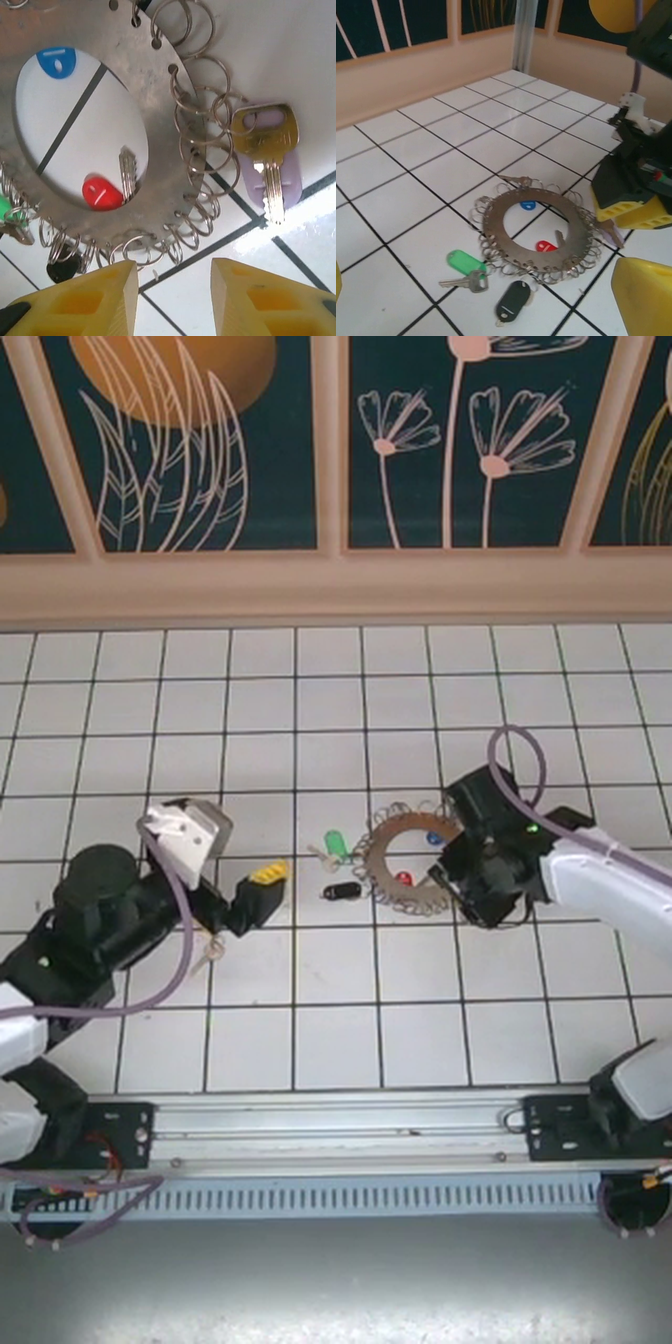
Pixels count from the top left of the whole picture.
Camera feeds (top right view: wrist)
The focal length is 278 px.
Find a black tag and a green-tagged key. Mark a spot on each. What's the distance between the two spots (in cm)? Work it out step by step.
Black tag: at (512, 302), depth: about 28.1 cm
Green-tagged key: at (463, 263), depth: about 31.6 cm
Difference in the image plane: about 5.8 cm
Depth difference = 31.6 - 28.1 = 3.5 cm
Straight-line distance = sqrt(difference in the image plane^2 + depth difference^2) = sqrt(5.8^2 + 3.5^2) = 6.8 cm
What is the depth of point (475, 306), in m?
0.282
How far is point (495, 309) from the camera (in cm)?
28.0
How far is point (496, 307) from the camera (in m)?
0.282
